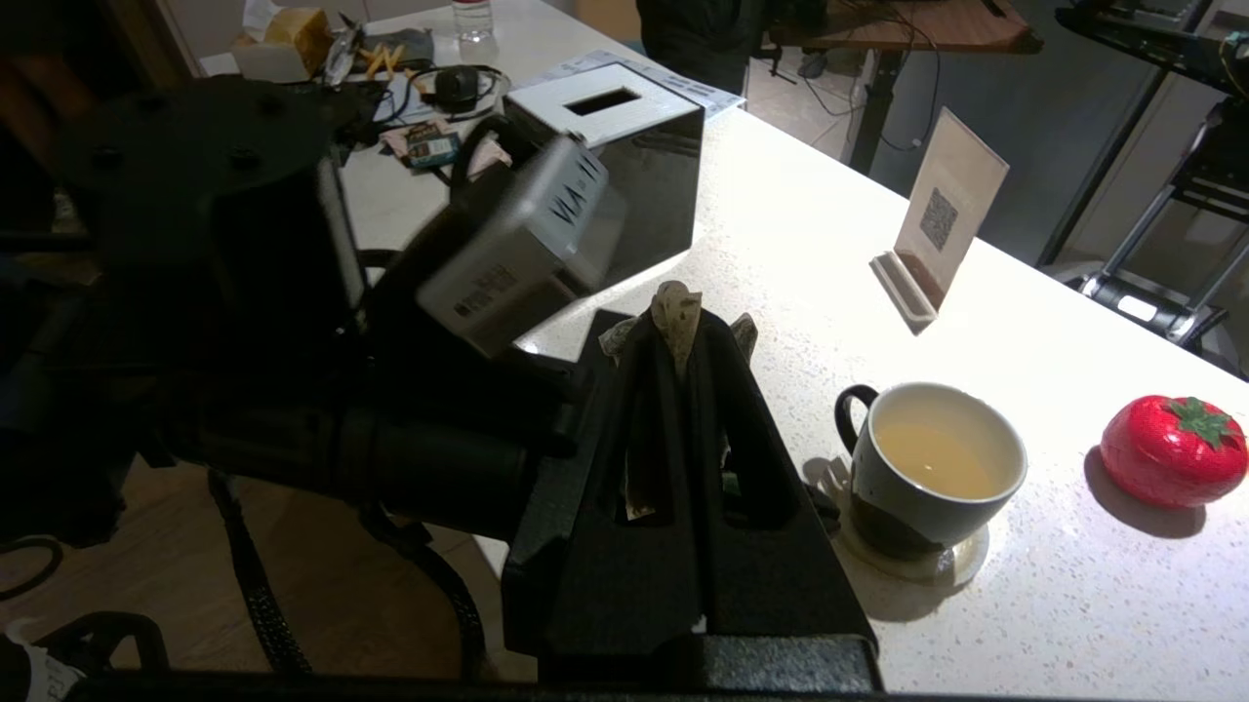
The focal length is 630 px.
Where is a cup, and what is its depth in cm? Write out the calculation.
Position in the image: (939, 461)
Edges: (921, 382), (947, 548)
Span in pixels = sqrt((947 - 921)^2 + (548 - 382)^2) = 168 px
Real span ≈ 10.5 cm
Distance from the camera = focal length * real span / span in pixels = 630 * 10.5 / 168 = 39.4 cm
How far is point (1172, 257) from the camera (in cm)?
124.9
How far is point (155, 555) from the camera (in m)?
1.321
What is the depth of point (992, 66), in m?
1.492
